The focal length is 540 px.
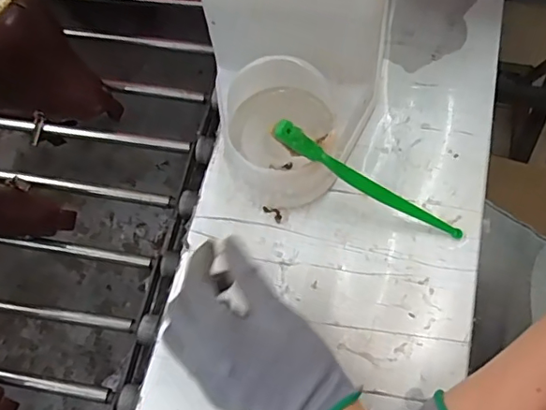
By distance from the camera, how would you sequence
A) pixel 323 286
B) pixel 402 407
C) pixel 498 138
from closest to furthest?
pixel 402 407
pixel 323 286
pixel 498 138

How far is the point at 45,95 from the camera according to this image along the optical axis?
1.704 ft

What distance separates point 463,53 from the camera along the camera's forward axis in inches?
19.51

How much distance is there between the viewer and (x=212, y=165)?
1.540 feet

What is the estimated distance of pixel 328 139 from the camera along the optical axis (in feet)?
1.34

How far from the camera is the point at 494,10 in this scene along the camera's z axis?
1.688ft

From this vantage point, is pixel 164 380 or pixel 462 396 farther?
pixel 164 380

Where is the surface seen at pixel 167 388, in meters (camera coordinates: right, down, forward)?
(-0.079, 0.137, 0.400)

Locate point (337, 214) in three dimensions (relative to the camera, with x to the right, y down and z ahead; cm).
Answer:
(5.4, 0.8, 44.6)

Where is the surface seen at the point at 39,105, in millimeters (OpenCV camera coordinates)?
(-228, -97, 530)

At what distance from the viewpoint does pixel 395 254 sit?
1.395 ft

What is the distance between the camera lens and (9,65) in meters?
0.49

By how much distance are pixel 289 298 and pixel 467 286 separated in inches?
5.45

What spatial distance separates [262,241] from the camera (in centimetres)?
43.8

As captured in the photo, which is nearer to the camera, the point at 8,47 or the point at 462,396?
the point at 462,396

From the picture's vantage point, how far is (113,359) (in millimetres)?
612

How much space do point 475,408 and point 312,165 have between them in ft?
0.65

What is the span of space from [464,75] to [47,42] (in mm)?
375

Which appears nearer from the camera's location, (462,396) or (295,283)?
(462,396)

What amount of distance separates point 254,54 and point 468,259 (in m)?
0.23

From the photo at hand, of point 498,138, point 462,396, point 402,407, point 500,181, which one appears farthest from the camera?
point 498,138

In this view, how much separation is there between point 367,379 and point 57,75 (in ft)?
1.25
